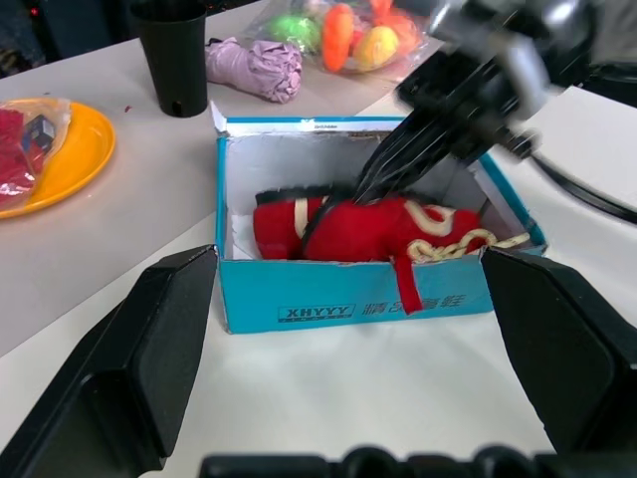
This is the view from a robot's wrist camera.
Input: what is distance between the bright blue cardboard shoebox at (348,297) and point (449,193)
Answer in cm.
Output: The distance of the bright blue cardboard shoebox at (348,297) from point (449,193) is about 12.9 cm.
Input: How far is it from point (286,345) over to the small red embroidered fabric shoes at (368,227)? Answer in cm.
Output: Measured in 3D, the distance from point (286,345) to the small red embroidered fabric shoes at (368,227) is 9.9 cm.
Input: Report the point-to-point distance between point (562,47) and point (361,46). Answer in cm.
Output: Going straight from point (562,47) to point (361,46) covers 33.6 cm.
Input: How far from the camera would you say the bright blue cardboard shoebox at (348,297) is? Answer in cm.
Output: In this image, the depth of the bright blue cardboard shoebox at (348,297) is roughly 24.5 cm.
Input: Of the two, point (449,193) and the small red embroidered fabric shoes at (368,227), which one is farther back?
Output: Measured from the camera, the farther of point (449,193) and the small red embroidered fabric shoes at (368,227) is point (449,193).
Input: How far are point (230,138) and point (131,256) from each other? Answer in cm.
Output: The direct distance between point (230,138) and point (131,256) works out to 12.0 cm.
